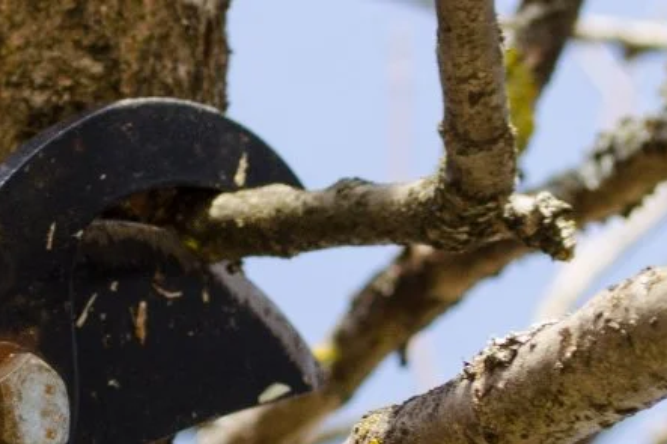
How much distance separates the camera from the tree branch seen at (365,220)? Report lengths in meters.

The depth is 0.378 m.

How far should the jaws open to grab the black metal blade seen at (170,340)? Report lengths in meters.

I'd say 0.033 m.

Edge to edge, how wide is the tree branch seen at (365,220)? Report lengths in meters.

Roughly 0.010 m.

